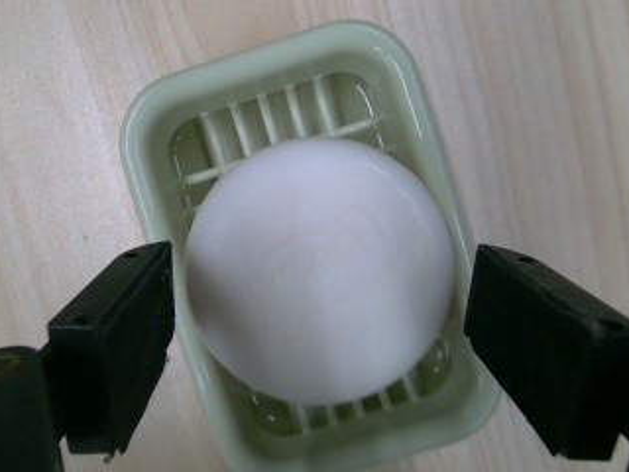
> Estimate how far the pale green slotted dish at (295,118) lies from the surface at (325,439) in the physical scene. Reply in plain English.
About 9.8 cm apart.
> what is distance of the pale green slotted dish at (295,118) to the camera
Reply in plain English.
13.3 cm.
> How far does the camera sit from the white rounded soap bar at (319,266)? Reply in plain English.
Maybe 9.7 cm.
> how far away is the surface at (162,115) from the camera in this shot
Reply in plain English.
11.4 cm, roughly.
